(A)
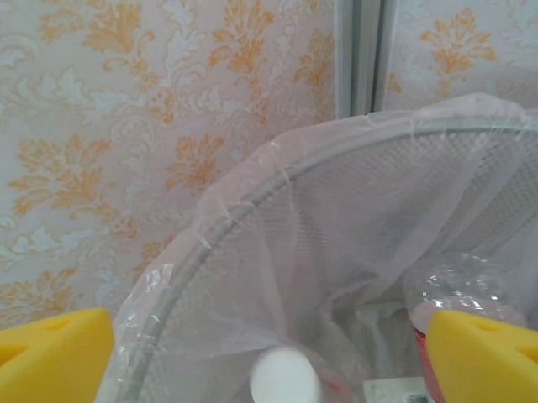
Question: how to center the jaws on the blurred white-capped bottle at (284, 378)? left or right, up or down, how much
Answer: 0.2 inches to the right; 1.6 inches down.

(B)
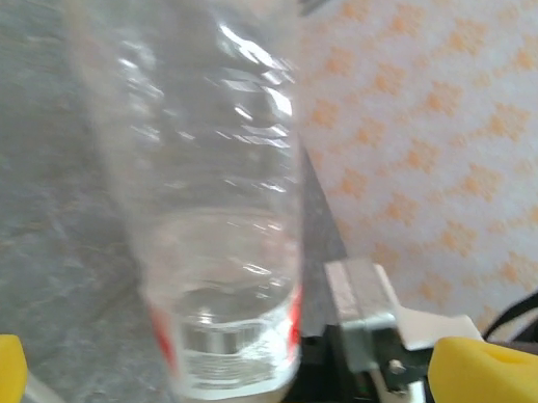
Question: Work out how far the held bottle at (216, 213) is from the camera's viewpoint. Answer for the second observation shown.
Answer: Approx. 5.6 inches.

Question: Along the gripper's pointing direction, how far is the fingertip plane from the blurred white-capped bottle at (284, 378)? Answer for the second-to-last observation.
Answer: Approx. 0.5 inches.

